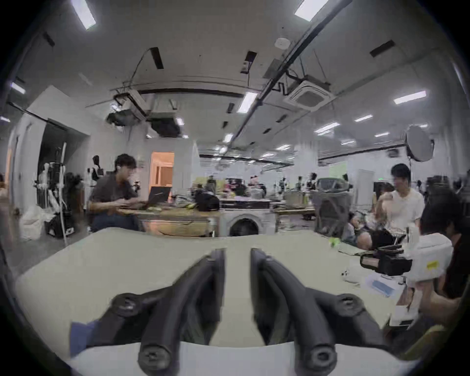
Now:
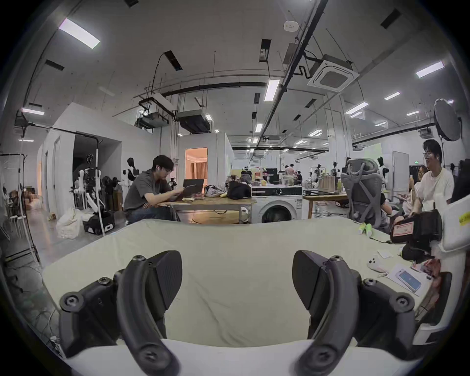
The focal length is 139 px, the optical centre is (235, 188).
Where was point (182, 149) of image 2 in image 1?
[148, 151]
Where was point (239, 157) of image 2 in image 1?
[204, 165]
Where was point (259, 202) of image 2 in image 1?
[227, 215]
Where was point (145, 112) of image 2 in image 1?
[118, 108]
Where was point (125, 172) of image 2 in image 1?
[89, 170]
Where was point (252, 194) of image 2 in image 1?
[220, 206]
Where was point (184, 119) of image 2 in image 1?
[156, 120]
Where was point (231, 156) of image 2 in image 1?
[197, 163]
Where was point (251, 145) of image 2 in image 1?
[218, 154]
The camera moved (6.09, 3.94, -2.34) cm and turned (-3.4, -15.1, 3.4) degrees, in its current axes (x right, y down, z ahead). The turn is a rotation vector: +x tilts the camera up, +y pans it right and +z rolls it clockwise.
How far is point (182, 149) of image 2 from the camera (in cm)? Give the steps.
Same point in image 1: (148, 151)
Lens distortion: too large to triangulate
Depth ≈ 625.3 cm
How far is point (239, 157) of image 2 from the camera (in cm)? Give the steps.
Same point in image 1: (204, 165)
Lens distortion: small
With the camera's turn undone = (204, 165) rotated by (3.4, 15.1, -3.4) degrees = (239, 158)
Disparity in y = 158 - 157 = 1 px, too small to triangulate
Depth ≈ 824.2 cm
